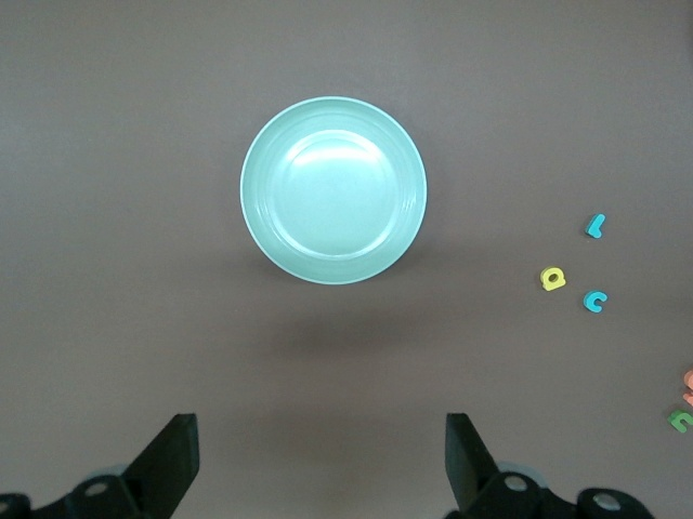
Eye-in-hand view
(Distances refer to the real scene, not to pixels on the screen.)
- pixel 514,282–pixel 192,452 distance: 427 millimetres
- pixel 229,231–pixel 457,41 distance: 323 millimetres
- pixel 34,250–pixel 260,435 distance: 347 millimetres
